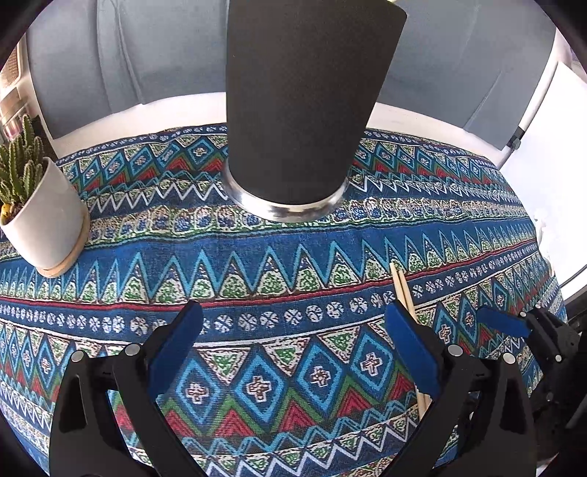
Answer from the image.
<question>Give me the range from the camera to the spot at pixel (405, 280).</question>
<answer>16.0 cm</answer>
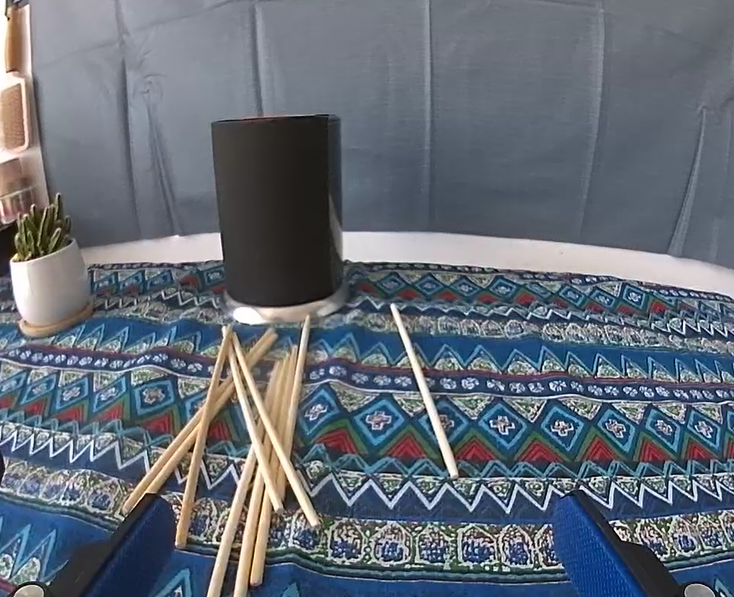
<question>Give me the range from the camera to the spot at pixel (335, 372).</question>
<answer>30.0 cm</answer>
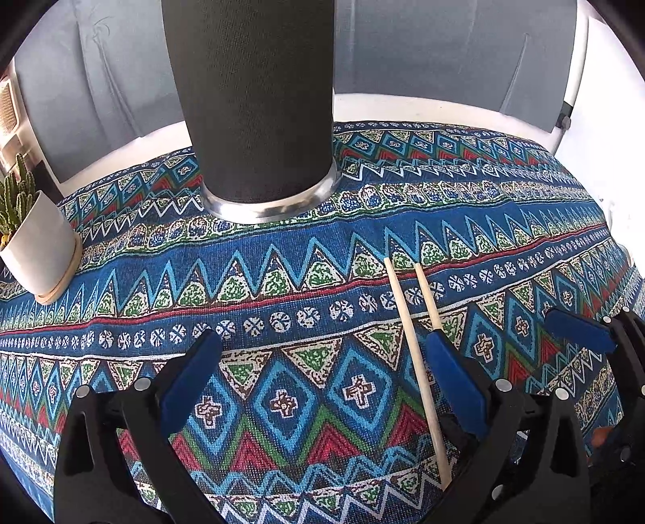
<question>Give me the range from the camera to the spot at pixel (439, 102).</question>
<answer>33.2 cm</answer>
